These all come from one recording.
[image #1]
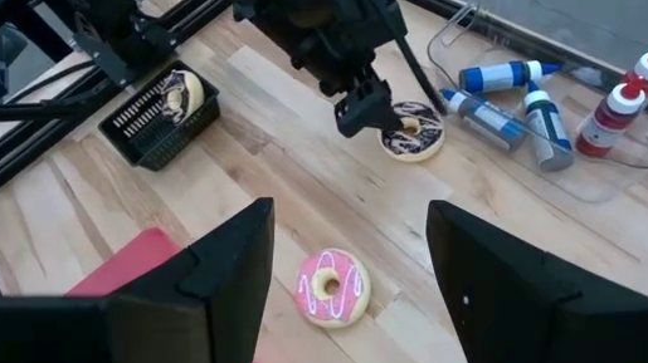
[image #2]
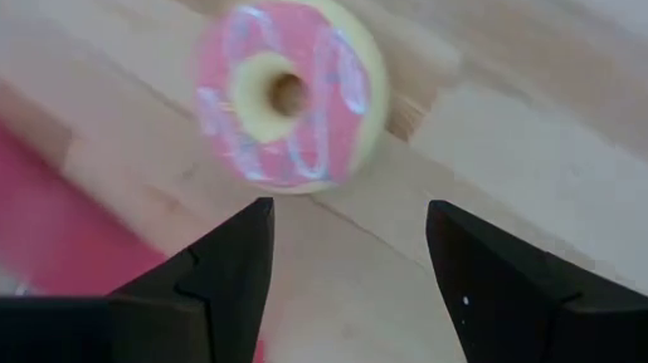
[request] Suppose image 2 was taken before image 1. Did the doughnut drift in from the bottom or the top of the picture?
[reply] the top
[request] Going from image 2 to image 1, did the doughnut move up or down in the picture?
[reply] down
